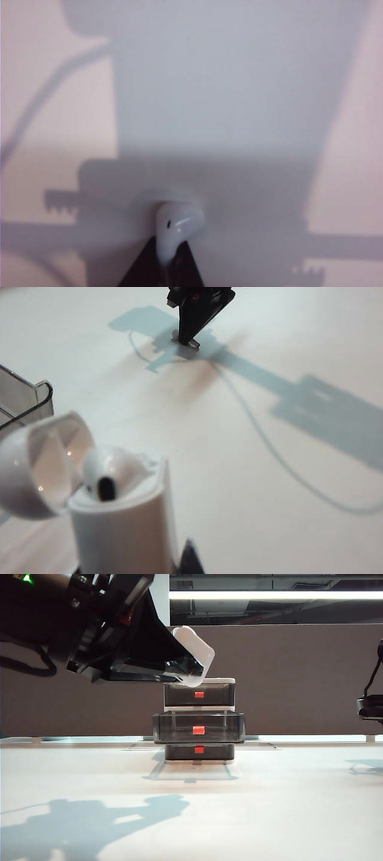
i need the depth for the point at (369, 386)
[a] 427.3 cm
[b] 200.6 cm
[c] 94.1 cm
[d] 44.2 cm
d

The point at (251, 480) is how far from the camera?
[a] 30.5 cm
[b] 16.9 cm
a

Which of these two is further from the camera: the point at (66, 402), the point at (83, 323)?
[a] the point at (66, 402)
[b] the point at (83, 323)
b

